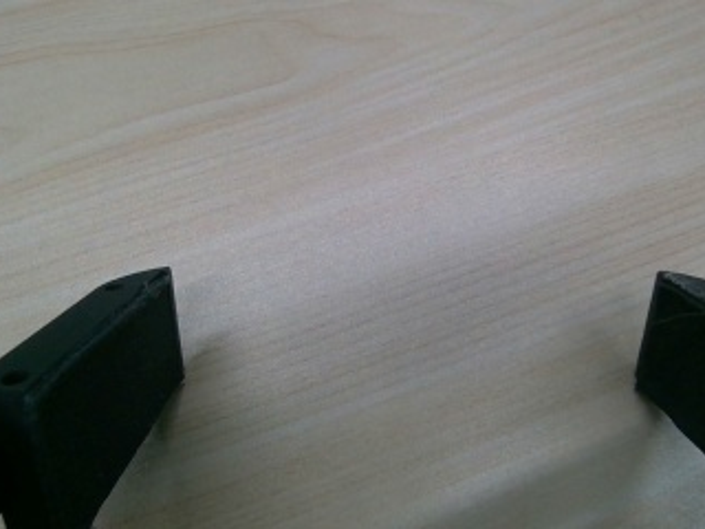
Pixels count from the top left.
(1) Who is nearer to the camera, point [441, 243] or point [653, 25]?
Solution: Point [441, 243]
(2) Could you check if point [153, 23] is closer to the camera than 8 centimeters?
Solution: No
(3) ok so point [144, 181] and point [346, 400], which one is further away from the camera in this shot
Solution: Point [144, 181]
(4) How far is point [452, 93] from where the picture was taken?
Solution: 13.3 centimeters
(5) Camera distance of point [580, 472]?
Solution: 9.0 centimeters
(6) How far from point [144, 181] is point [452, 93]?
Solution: 8.6 centimeters
